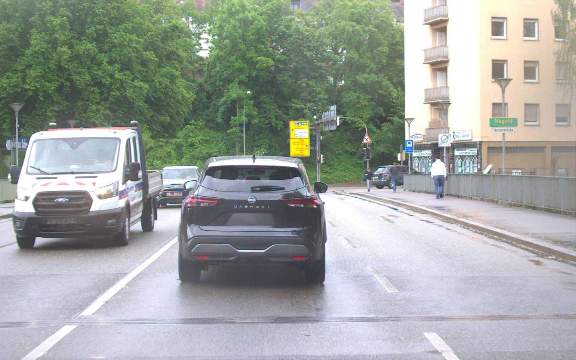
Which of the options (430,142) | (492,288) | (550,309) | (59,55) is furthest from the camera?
(430,142)

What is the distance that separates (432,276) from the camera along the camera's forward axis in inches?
553

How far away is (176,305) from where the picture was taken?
36.4ft

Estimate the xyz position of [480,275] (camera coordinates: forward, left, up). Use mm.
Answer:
(14246, -2693, -1360)

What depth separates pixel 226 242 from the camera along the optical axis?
11796 mm

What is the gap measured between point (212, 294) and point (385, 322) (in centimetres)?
256

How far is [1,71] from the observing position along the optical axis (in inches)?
2633

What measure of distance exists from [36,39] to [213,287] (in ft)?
205

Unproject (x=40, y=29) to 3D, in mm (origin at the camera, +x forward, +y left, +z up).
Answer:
(68947, 16462, 9801)

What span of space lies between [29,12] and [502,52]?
103ft

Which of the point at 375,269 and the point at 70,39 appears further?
the point at 70,39

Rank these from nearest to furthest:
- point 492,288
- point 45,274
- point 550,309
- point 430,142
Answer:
point 550,309 < point 492,288 < point 45,274 < point 430,142

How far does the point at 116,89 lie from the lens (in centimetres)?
6695

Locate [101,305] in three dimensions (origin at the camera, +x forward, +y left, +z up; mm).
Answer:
(10900, 1954, -1365)

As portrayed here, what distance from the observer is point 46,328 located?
371 inches

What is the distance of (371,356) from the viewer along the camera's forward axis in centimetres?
832

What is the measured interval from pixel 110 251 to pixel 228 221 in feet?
20.8

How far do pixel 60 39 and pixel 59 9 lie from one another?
256 centimetres

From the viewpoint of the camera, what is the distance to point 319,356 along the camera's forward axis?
837 cm

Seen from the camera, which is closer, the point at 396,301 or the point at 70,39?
the point at 396,301

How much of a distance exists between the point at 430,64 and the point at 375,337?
224 ft

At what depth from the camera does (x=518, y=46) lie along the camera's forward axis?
68995 mm

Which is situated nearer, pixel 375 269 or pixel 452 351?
pixel 452 351
